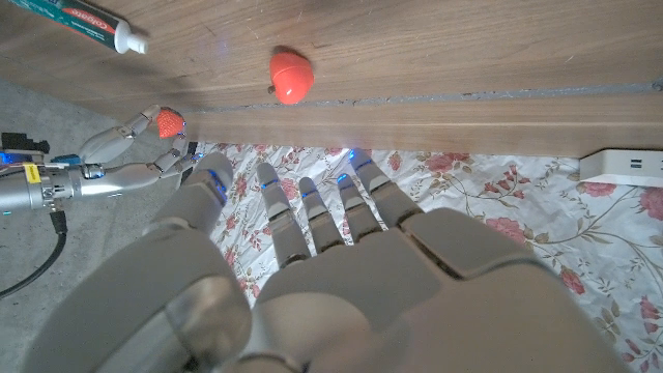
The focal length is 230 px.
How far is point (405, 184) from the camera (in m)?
0.59
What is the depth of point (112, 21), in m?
0.28
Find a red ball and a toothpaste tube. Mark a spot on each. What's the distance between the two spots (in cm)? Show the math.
Red ball: pixel (292, 76), depth ≈ 29.1 cm
Toothpaste tube: pixel (79, 19), depth ≈ 27.4 cm
Difference across the image ≈ 25.4 cm
Depth difference = 29.1 - 27.4 = 1.7 cm
Straight-line distance = sqrt(difference across the image^2 + depth difference^2) = sqrt(25.4^2 + 1.7^2) = 25.5 cm
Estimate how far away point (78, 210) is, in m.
0.79
